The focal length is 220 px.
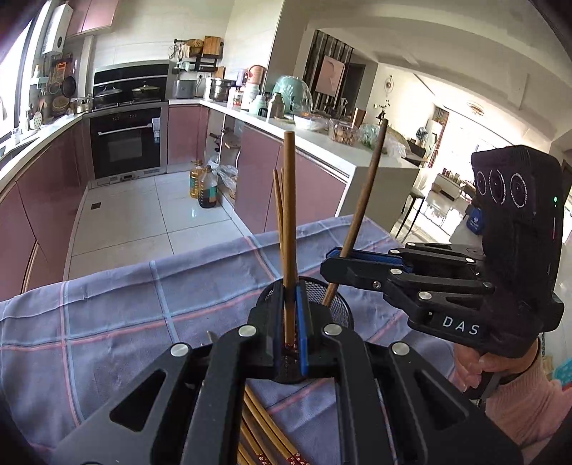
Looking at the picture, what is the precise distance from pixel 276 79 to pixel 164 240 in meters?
1.479

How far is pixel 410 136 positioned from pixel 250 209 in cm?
550.8

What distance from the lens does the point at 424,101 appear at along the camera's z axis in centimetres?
434.3

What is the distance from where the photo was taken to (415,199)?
5.974 ft

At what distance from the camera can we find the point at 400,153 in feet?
3.261

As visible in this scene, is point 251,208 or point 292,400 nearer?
point 292,400

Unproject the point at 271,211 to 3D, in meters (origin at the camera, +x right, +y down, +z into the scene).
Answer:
(-0.088, -0.103, 1.144)

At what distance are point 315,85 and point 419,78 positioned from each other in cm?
299.5

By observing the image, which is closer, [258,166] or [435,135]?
[258,166]

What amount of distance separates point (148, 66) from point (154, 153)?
1.026 meters

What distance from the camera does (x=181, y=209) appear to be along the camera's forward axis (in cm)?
162.6

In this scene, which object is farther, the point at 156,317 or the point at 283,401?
the point at 156,317

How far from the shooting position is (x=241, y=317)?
26.4 centimetres

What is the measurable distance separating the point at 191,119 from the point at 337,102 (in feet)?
8.978

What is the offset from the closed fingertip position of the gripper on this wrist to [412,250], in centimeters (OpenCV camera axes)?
(9.5, -2.0, 1.7)

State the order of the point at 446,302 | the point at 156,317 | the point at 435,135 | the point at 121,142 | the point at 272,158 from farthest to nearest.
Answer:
the point at 435,135, the point at 121,142, the point at 272,158, the point at 156,317, the point at 446,302

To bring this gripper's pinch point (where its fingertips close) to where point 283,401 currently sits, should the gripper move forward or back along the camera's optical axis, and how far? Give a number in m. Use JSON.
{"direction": "forward", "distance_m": 0.055}

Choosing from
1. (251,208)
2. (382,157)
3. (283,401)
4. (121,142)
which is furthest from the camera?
(121,142)

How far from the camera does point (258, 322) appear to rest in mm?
88

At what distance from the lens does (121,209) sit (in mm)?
1440

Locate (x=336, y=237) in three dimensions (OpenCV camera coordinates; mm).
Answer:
(99, 13, 446)

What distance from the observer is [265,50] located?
131.8 centimetres

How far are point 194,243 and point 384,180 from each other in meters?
1.184

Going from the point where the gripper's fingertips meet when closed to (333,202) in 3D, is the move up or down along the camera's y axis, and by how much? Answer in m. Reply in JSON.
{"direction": "up", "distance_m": 0.136}

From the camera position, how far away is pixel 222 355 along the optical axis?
0.214 ft

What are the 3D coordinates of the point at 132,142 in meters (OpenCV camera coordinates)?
(-1.499, -0.851, 1.611)

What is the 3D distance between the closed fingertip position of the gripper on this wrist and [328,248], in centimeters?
29.4
